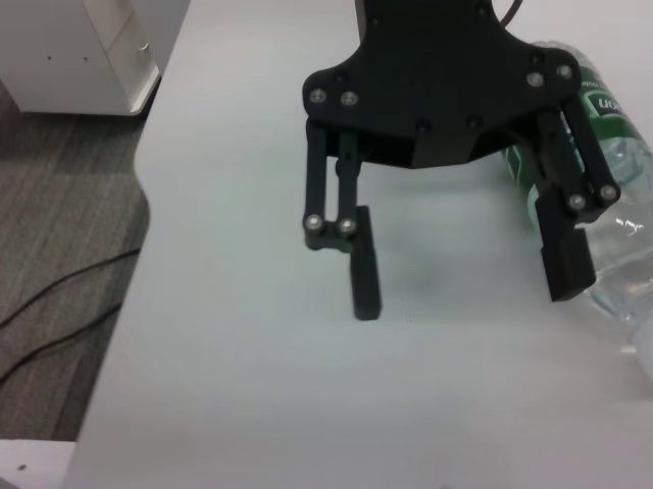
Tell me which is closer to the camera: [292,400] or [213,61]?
[292,400]

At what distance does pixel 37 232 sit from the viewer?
1375mm

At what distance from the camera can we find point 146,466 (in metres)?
0.27

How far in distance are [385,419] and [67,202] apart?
1326 millimetres

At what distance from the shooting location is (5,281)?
1.30 metres

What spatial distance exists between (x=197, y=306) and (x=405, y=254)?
0.359ft

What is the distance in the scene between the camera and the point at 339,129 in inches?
7.81

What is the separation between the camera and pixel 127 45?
4.892ft

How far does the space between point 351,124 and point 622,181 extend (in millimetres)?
131

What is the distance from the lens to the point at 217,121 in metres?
0.40

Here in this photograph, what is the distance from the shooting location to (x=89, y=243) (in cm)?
133.3

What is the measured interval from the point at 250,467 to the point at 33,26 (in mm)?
1419

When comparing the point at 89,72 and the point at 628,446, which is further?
the point at 89,72

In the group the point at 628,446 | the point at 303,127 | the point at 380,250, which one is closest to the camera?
the point at 628,446

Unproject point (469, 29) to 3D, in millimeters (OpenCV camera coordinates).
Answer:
(44, -70, 201)

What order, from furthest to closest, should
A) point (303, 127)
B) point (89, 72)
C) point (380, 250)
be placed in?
point (89, 72), point (303, 127), point (380, 250)

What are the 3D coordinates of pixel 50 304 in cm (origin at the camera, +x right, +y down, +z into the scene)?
(-56.7, 11.7, 124.9)

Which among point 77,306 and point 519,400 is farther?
point 77,306

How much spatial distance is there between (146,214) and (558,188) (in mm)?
1271

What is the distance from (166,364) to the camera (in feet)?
0.96

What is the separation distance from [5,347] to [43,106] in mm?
676

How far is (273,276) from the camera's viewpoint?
1.044ft

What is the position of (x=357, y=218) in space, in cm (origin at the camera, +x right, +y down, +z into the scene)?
(0.8, -0.9, 19.4)
